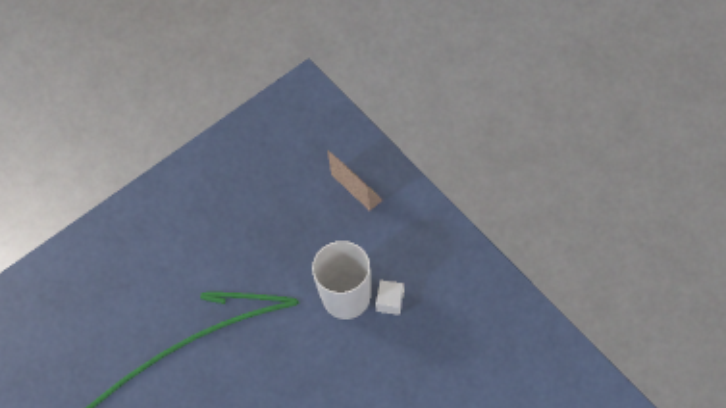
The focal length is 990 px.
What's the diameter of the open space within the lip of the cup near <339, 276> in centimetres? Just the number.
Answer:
5.9
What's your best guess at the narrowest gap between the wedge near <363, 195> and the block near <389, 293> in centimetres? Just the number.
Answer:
10.2
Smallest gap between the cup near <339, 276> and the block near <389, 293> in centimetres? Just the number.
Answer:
0.8
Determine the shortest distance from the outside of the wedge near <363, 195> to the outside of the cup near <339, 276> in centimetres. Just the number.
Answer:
8.4
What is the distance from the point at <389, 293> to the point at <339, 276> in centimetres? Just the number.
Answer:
7.0
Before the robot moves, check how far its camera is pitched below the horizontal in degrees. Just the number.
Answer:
62
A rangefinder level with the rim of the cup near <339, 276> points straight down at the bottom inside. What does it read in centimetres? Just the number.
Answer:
8.1
